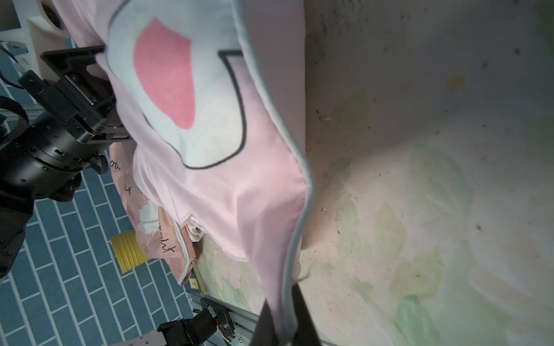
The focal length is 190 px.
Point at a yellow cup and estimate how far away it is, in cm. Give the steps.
Position in the image: (131, 257)
Edges: (120, 233), (136, 266)
Apparent span = √((136 - 120)² + (266 - 233)²) = 37 px
Real span ≈ 10.5 cm
Distance = focal length × real span / apparent span = 190 × 10.5 / 37 = 53.9 cm
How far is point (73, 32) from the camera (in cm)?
16.5
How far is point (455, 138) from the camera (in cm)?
11.1
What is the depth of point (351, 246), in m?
0.179
